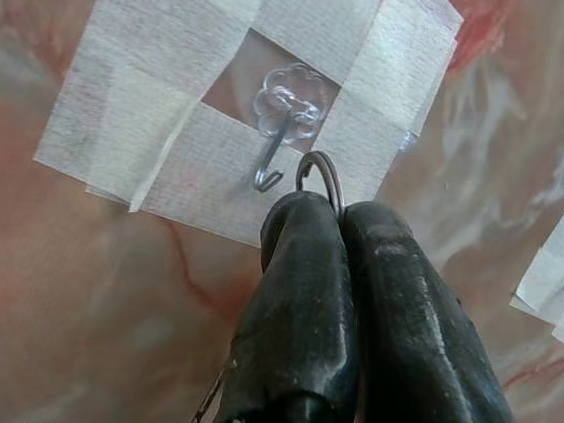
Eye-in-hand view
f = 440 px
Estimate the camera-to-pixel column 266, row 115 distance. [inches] 4.9 in
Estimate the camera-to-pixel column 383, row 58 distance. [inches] 5.3 in
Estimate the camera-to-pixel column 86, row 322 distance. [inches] 5.1 in
